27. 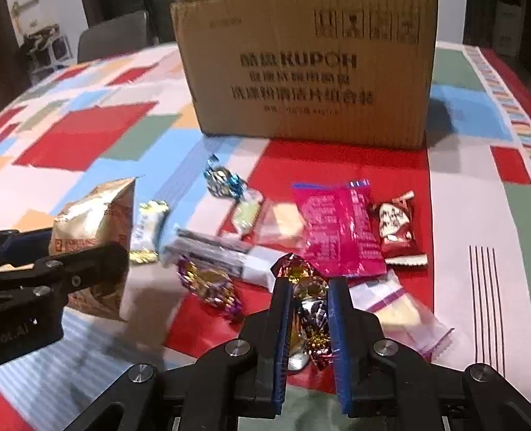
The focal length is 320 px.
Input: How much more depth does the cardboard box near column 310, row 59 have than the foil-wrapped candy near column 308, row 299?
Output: 11.6cm.
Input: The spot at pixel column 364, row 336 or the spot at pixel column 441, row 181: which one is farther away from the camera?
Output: The spot at pixel column 441, row 181.
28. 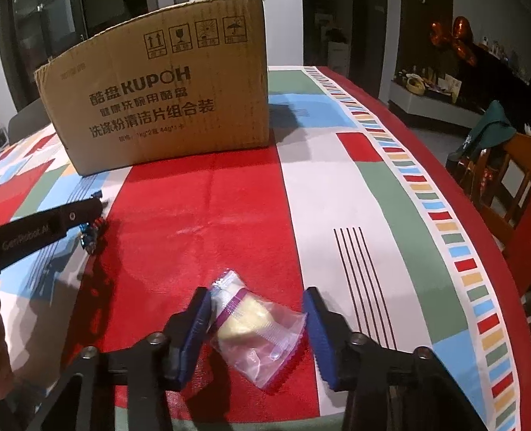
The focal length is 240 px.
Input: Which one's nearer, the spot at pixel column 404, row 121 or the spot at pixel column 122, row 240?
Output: The spot at pixel column 122, row 240.
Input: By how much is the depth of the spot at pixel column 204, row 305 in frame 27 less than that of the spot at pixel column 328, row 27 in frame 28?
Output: 235.1cm.
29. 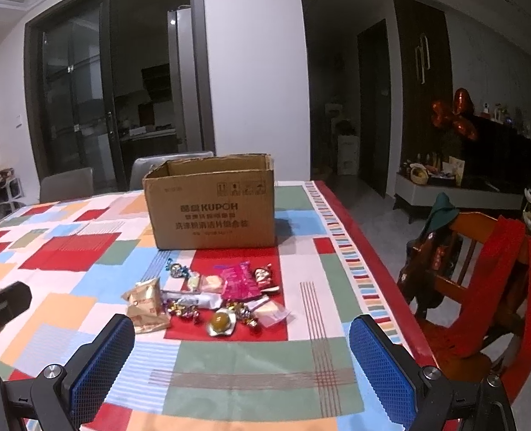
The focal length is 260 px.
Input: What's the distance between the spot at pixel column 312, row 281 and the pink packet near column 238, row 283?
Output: 11.5cm.
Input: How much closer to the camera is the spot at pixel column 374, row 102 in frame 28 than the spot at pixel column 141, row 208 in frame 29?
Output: 39.3cm.
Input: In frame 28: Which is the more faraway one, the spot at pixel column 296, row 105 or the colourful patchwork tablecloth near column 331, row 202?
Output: The spot at pixel column 296, row 105.
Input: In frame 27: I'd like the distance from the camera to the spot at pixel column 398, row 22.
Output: 19.1cm.
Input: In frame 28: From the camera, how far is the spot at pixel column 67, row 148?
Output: 19.4cm.
